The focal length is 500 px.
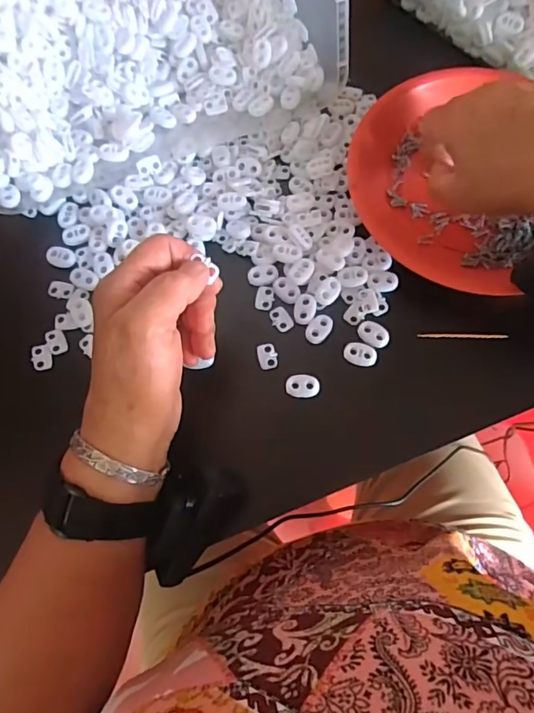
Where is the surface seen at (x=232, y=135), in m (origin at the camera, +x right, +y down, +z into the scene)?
(-0.029, -0.184, 0.412)

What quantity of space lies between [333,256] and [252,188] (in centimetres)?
8.7

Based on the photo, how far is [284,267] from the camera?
0.37m

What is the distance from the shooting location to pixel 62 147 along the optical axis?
1.255ft

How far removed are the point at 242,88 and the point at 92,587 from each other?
0.38m

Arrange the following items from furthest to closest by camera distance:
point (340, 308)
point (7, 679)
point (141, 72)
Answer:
point (141, 72)
point (340, 308)
point (7, 679)

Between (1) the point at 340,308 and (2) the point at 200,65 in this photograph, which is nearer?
(1) the point at 340,308

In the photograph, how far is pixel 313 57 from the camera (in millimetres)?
395

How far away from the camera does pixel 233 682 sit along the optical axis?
0.22 metres

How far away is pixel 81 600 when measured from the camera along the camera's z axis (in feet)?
0.88

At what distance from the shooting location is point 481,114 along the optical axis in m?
0.31

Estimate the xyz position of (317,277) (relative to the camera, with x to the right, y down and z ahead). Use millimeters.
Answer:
(38, -59, 368)

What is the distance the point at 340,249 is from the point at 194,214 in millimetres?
113

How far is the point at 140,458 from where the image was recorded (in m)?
0.26

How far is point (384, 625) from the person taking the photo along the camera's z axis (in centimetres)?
22.5

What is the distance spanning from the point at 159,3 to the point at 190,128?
0.331ft

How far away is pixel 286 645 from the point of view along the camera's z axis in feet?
0.80

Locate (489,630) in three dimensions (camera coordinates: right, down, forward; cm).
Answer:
(9.2, 11.3, 20.5)

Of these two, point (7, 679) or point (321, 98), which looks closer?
point (7, 679)

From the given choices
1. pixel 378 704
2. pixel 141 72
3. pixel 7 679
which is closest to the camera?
pixel 378 704

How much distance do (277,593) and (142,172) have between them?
0.33 metres

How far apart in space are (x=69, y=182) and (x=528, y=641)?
1.298 feet
